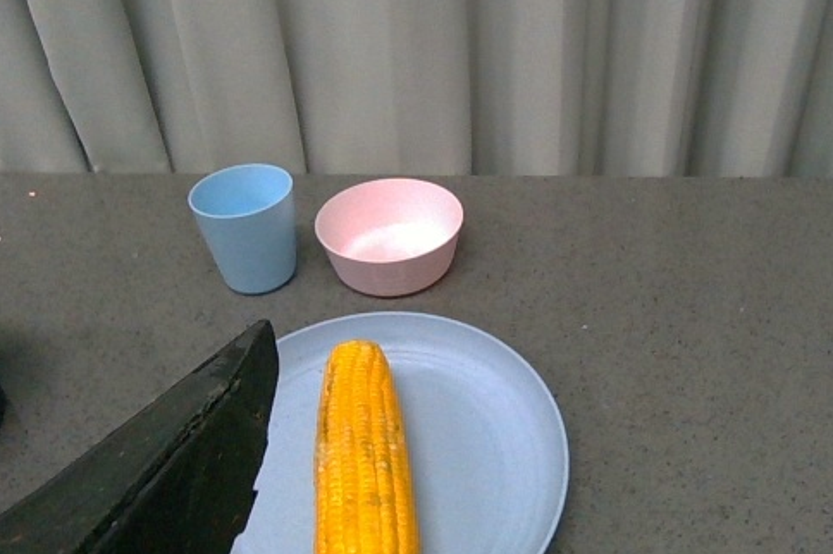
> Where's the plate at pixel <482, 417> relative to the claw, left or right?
left
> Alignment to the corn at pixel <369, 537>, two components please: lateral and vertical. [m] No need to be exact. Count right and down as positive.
-0.06, 0.23
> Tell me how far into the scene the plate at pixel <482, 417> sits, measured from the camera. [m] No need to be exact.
0.43
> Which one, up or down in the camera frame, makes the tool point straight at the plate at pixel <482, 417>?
down
